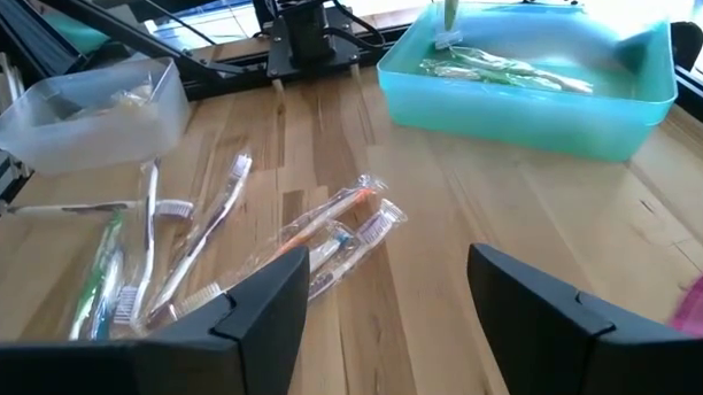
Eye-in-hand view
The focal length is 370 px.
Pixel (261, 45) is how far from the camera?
610 millimeters.

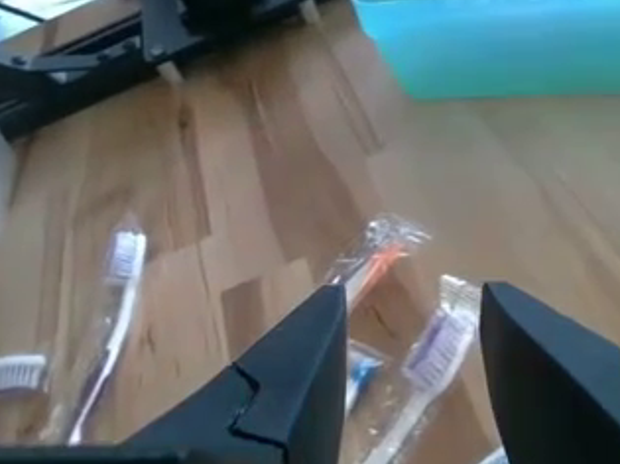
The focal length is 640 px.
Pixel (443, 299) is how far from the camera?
258 millimeters.

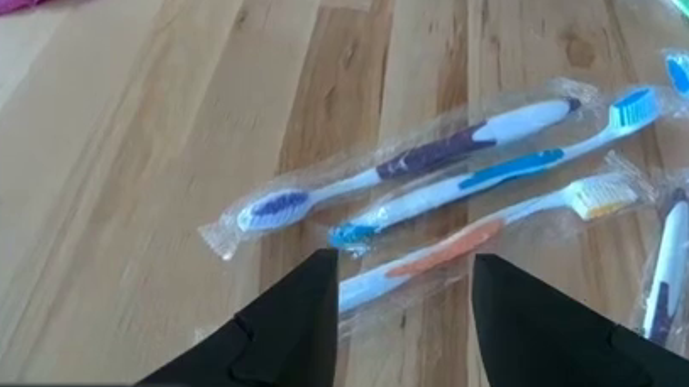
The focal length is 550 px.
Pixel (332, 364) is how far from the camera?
97 millimeters.

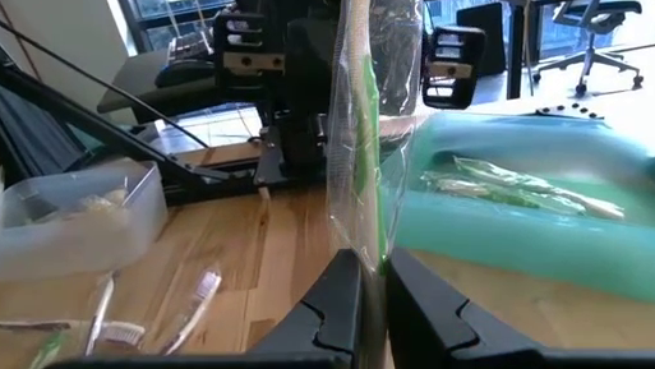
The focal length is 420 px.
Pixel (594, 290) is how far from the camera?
306 millimeters.

